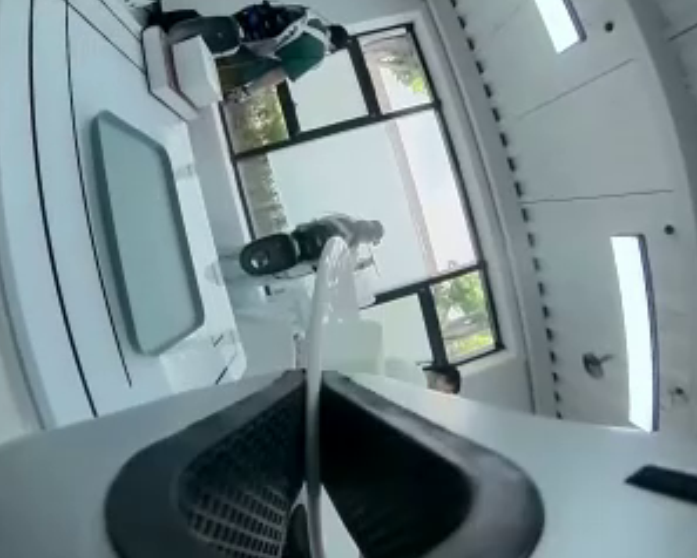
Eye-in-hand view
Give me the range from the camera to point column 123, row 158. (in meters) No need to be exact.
0.46 meters
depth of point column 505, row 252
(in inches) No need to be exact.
132 inches
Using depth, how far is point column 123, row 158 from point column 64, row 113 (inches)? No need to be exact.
6 inches
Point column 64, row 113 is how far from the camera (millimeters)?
317 millimeters
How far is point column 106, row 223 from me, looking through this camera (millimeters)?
384 millimeters
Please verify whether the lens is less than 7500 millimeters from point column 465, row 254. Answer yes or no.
Yes
